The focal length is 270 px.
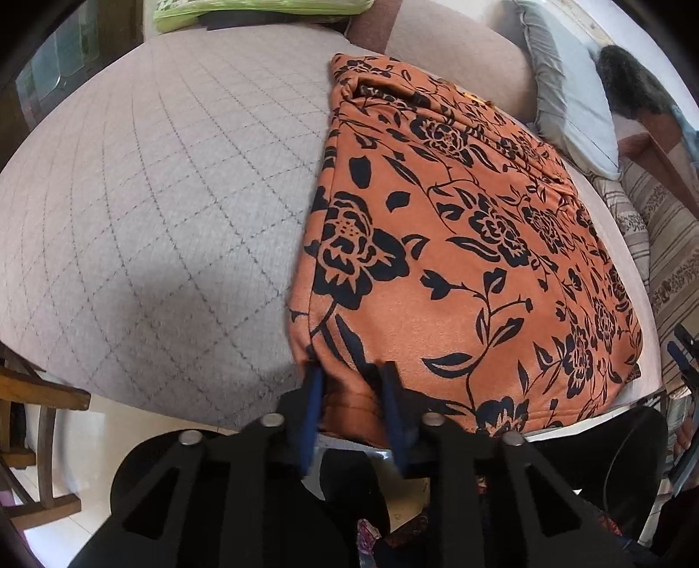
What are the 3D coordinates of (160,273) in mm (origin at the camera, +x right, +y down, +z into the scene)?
(-100, -14, 117)

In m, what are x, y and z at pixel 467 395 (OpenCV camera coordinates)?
(0.064, 0.051, 0.130)

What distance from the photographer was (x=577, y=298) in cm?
20.0

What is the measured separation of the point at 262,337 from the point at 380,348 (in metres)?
0.056

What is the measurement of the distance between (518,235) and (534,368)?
0.126 meters

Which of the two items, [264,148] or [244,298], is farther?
[264,148]

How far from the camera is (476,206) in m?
0.194

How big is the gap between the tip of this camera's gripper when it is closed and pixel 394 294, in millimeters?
45

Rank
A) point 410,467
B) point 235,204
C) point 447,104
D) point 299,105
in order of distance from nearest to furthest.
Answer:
point 410,467
point 235,204
point 299,105
point 447,104

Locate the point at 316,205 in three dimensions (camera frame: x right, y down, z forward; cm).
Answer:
(-1.8, -5.4, 14.4)

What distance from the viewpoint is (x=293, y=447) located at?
0.070 m

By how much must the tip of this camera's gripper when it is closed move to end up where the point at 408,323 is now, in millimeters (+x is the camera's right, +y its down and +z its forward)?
(31, -23, 5)

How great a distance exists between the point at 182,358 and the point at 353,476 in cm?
41.5

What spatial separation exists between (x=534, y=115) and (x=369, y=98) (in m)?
0.635

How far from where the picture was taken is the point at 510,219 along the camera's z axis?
0.212 meters

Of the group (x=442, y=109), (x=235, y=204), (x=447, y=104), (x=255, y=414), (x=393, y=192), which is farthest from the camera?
(x=447, y=104)

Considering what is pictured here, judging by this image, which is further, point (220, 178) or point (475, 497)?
point (220, 178)

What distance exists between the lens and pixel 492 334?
14.9 centimetres

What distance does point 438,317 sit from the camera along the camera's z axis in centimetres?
14.2

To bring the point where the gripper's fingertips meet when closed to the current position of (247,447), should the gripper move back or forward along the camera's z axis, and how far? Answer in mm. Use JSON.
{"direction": "back", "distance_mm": 68}

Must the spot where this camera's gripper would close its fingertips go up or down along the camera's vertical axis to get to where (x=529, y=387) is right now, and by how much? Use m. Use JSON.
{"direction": "down", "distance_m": 0.021}

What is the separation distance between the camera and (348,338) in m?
0.116

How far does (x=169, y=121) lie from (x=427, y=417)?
0.936 feet

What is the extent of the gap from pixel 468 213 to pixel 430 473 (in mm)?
186

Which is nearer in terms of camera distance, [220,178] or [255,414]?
[255,414]

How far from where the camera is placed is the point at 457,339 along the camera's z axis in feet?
0.466

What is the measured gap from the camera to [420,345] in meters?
0.134
